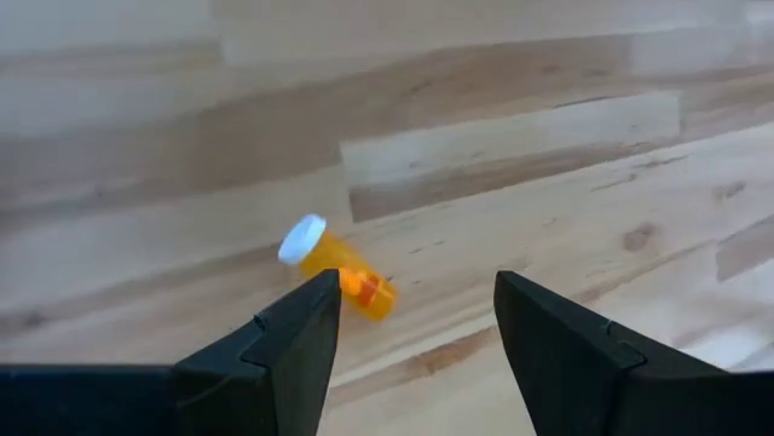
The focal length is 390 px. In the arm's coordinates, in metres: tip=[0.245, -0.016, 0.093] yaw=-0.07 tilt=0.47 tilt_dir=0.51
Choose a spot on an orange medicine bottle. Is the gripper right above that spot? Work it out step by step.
Orange medicine bottle: pixel (312, 248)
Where the gripper would land: (330, 239)
Gap right in the picture ≈ -0.011 m
Gap up in the picture ≈ -0.005 m
Picture right, in the arm's axes = (cos(yaw), sin(yaw)) = (cos(-0.07), sin(-0.07)) = (0.998, -0.070)
Picture up, in the arm's axes = (-sin(yaw), cos(yaw)) = (0.070, 0.998)
Move = gap right * picture right + gap up * picture up = -0.011 * (0.998, -0.070) + (-0.005) * (0.070, 0.998) = (-0.011, -0.004) m
Target = tip + move = (0.245, -0.016) + (-0.011, -0.004) = (0.234, -0.020) m
Length of the move = sqrt((-0.011)^2 + (-0.004)^2) = 0.012 m
Lined up (within 0.02 m)? 0.012 < 0.02, so yes
